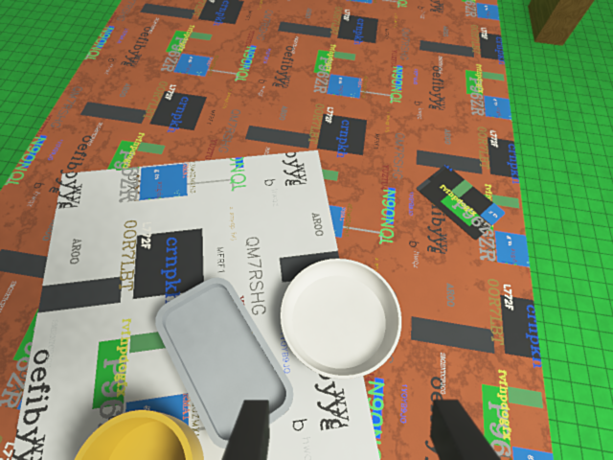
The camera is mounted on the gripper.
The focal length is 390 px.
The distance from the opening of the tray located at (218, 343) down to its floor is 10 millimeters.
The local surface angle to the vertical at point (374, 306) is 90 deg.
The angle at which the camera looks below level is 62 deg.
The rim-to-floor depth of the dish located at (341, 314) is 17 millimeters.
